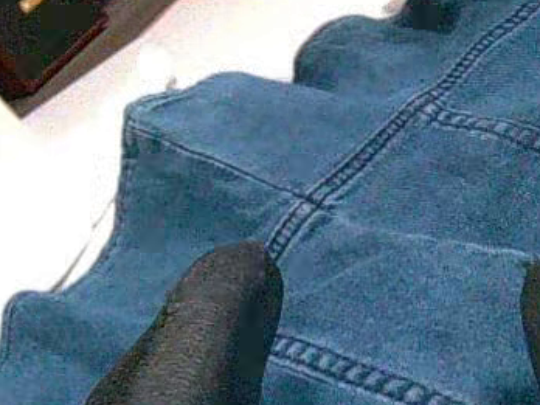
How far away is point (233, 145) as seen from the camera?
0.291m

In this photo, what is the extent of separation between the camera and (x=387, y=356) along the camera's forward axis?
0.158 meters

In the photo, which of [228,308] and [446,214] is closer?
[228,308]

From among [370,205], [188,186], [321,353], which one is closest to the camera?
[321,353]

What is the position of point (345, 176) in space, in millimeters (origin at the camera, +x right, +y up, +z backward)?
(30, 10, -244)

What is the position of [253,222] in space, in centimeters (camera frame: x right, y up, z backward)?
(-0.6, -0.8, -25.3)

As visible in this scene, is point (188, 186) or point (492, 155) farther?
point (188, 186)

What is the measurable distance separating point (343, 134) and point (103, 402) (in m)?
0.212

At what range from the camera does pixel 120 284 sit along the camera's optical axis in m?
0.290

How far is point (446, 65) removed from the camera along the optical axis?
0.905ft

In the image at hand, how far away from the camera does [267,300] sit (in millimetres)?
97

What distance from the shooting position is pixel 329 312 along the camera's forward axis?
183 millimetres

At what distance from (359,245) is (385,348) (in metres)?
0.053

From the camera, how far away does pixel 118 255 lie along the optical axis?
1.014ft

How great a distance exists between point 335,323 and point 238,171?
115mm

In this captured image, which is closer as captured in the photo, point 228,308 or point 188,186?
point 228,308

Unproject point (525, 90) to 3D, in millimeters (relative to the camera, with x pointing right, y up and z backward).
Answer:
(97, 42, -233)

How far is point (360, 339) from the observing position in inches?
6.58

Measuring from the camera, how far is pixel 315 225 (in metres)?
0.228

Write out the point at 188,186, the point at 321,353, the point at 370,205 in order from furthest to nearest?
the point at 188,186
the point at 370,205
the point at 321,353

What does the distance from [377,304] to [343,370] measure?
0.025 metres

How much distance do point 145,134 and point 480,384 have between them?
21.9cm

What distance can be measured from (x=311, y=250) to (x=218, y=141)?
97 millimetres
